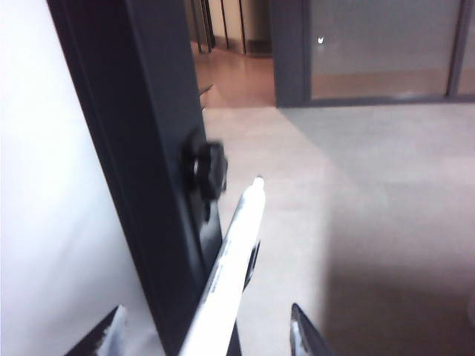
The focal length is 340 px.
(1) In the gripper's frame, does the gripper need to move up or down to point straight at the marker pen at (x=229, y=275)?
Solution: Down
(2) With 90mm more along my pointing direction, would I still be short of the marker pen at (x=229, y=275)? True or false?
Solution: False
